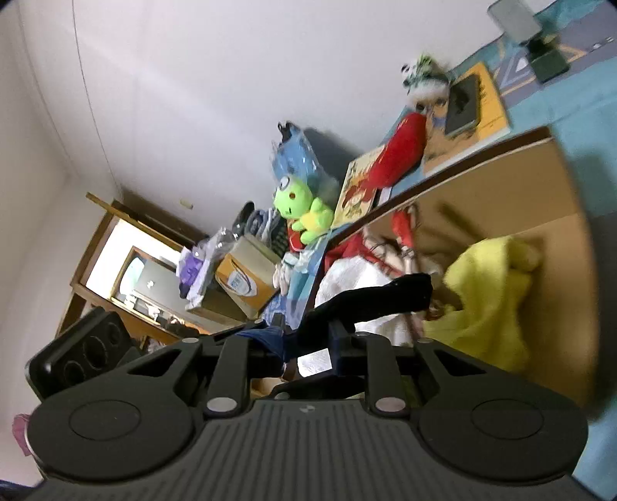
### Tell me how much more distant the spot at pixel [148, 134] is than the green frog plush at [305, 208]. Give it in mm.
336

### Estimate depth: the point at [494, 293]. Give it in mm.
196

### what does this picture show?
a black gripper reaches over an open cardboard box with soft, cloth-like items inside, with toys and books on a blue surface nearby.

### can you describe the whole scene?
the view is tilted and looks past a black gripper into an open cardboard box holding yellow, white and red soft items. around the box is a blue patterned surface with books, a phone-like dark object, a green plush toy and a red item. white walls and a wooden-framed doorway or mirror are in the background.

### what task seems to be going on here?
the gripper seems to be putting soft items into a cardboard box or taking them out.

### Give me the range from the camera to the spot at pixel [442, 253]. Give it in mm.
332

